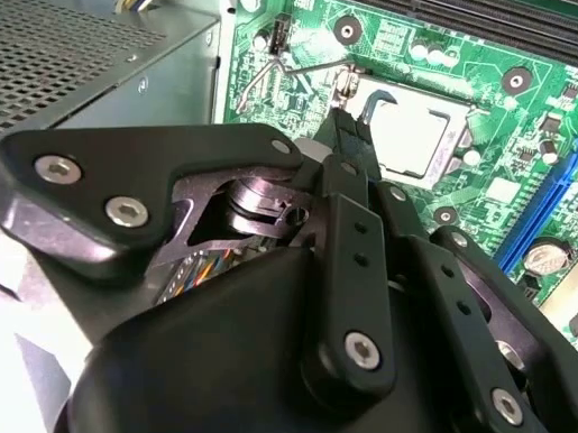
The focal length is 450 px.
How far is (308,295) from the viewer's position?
0.274ft

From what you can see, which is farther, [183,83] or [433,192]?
[433,192]

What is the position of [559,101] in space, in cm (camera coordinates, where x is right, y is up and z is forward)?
(11.6, 4.9, 18.5)

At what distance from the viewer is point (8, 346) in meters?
0.123

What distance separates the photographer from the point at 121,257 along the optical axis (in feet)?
0.236

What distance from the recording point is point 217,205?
0.119 meters

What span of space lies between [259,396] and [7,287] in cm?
5.1

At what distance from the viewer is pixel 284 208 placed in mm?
124

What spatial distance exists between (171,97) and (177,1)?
0.058 meters

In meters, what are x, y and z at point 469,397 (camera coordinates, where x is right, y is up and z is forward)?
(0.029, -0.029, 0.070)

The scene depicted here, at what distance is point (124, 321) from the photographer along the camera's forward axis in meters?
0.067

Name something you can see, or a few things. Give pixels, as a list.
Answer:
- thin wire lever [285,71]

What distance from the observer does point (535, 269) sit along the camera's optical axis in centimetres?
23.0

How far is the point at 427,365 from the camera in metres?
0.083

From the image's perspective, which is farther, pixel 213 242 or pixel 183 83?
pixel 183 83

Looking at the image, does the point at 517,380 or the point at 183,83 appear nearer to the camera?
the point at 517,380

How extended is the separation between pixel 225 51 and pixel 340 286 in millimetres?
170

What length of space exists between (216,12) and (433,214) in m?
0.146
